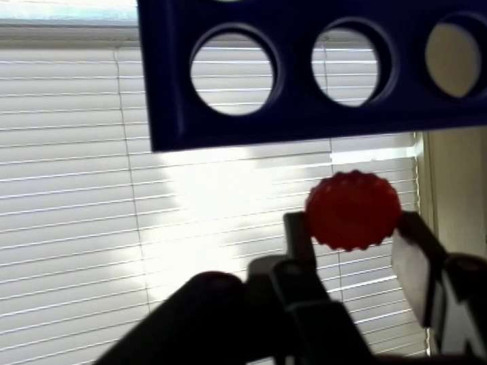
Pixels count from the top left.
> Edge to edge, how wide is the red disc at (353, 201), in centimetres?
Approx. 3.0 cm.
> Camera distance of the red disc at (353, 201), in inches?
Approx. 6.1 in.
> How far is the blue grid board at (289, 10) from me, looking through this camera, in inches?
Approx. 5.9 in.
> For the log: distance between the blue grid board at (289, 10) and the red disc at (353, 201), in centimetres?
Approx. 6.1 cm.
